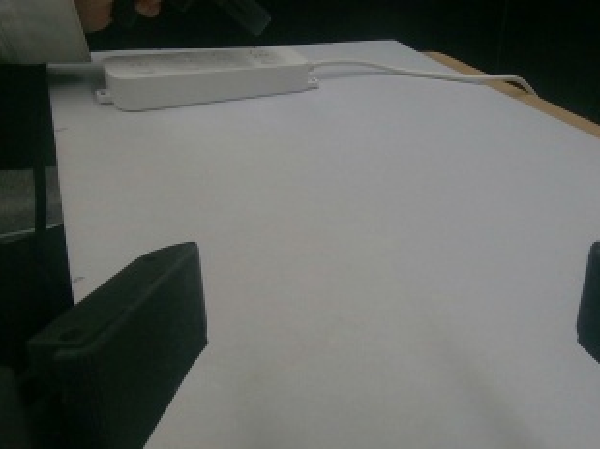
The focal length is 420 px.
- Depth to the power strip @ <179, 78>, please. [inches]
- Close to 15.7 in.
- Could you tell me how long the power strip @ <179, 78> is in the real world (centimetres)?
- My estimate is 20.5 cm.
